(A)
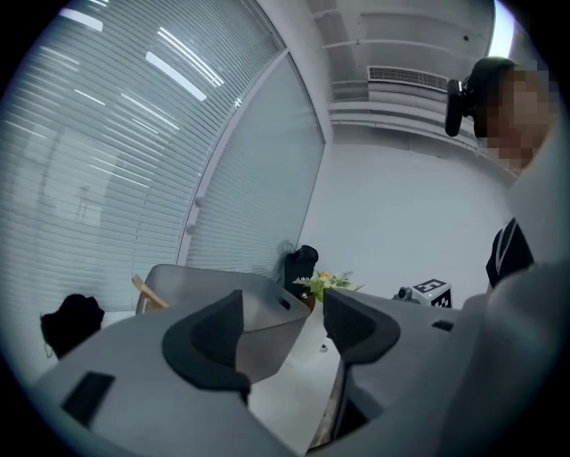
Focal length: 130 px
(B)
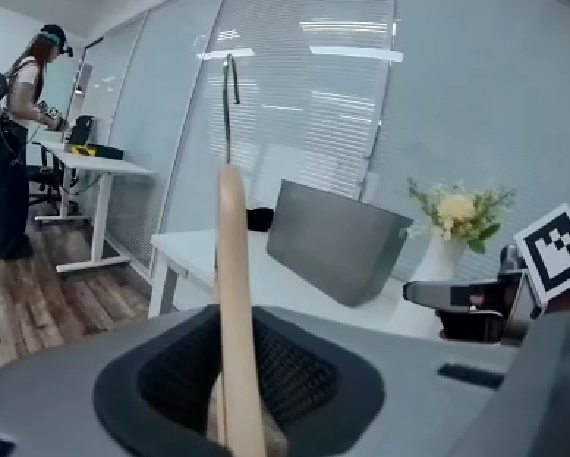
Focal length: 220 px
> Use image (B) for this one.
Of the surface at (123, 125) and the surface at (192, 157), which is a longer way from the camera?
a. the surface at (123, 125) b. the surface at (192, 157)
a. the surface at (123, 125)
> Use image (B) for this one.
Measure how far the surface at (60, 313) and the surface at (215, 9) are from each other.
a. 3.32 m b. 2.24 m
b. 2.24 m
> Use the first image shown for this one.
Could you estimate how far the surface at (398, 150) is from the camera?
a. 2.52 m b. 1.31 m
b. 1.31 m
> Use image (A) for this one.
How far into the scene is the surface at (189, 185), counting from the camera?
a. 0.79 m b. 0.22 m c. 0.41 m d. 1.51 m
c. 0.41 m
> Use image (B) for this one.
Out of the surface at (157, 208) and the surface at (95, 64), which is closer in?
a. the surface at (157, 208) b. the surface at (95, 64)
a. the surface at (157, 208)
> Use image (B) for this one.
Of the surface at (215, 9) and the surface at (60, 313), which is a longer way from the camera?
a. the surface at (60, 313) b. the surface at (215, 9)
b. the surface at (215, 9)
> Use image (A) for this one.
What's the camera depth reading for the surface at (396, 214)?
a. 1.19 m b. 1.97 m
a. 1.19 m
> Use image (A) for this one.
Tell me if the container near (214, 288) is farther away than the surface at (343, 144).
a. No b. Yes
a. No
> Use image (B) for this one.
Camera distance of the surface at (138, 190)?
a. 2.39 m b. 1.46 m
b. 1.46 m
